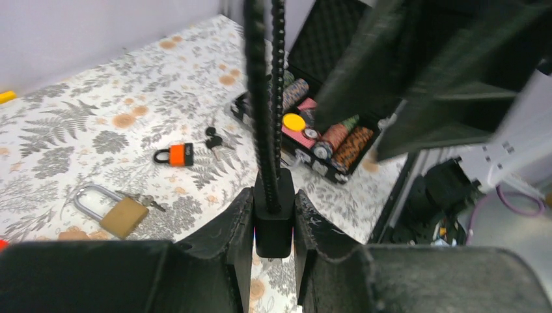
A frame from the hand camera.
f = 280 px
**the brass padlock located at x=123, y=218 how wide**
4.9 cm

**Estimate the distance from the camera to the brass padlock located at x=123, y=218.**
43.2 cm from the camera.

